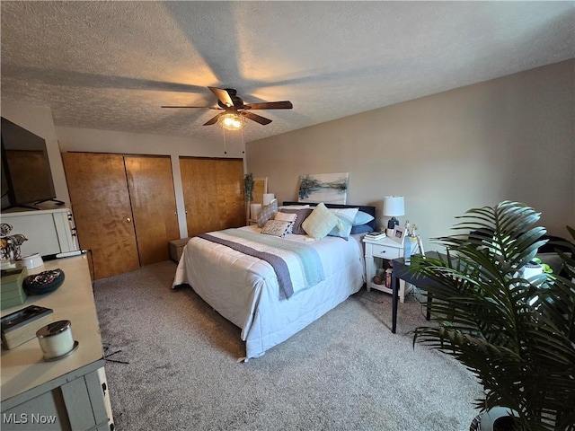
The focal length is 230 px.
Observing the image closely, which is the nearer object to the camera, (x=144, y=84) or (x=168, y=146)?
(x=144, y=84)

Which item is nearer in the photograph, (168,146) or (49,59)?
(49,59)

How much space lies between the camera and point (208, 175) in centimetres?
489

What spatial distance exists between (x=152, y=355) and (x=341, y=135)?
354 cm

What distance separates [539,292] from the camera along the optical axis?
0.78m

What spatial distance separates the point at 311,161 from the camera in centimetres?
402

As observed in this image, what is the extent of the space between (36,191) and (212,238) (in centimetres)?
169

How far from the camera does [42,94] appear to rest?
227 centimetres

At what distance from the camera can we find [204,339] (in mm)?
2160

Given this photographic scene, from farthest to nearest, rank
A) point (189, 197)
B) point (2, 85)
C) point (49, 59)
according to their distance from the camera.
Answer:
point (189, 197) → point (2, 85) → point (49, 59)

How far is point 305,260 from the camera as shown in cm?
226

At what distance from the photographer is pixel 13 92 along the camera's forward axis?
7.05ft

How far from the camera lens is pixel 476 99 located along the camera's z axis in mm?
2361

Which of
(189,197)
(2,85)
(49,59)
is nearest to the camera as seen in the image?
(49,59)

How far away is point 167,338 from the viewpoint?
2.20 meters

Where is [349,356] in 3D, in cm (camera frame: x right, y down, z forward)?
(52, 118, 191)

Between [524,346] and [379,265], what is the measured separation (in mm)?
2380

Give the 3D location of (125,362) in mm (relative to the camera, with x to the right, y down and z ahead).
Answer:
(-1371, 1241, 1923)

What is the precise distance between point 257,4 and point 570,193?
113 inches

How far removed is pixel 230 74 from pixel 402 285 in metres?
2.82

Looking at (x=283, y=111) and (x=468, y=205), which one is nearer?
(x=468, y=205)

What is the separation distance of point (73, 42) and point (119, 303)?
2742mm

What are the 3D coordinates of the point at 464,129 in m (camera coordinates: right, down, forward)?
(1.92, -0.93, 2.47)
